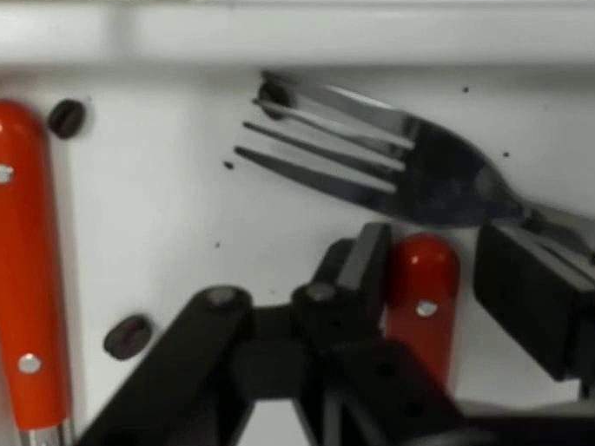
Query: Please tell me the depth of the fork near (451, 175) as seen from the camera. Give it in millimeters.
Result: 152 mm.
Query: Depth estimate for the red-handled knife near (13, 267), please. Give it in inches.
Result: 6.0 in.
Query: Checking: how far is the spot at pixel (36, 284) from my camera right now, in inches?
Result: 6.2 in.
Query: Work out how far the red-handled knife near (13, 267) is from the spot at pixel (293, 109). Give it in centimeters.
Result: 7.6 cm.
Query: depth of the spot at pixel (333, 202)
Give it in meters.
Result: 0.158 m.
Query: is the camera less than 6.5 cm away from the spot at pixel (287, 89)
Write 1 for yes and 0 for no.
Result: 0
